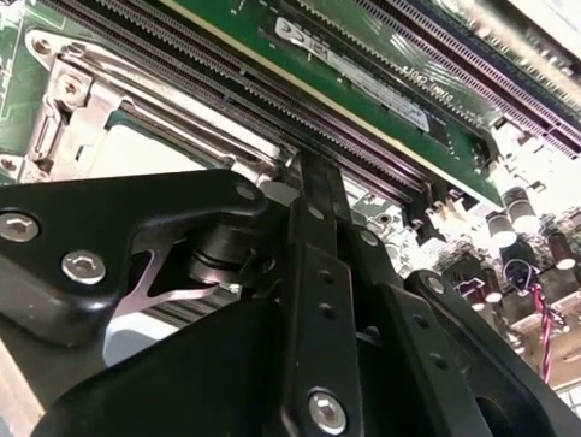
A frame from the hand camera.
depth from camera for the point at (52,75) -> About 0.139 m from the camera.
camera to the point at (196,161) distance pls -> It's 0.157 m away.
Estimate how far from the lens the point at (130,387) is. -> 0.060 m.
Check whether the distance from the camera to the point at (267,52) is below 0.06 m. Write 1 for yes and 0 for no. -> 0
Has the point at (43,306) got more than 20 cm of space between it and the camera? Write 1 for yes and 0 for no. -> 0
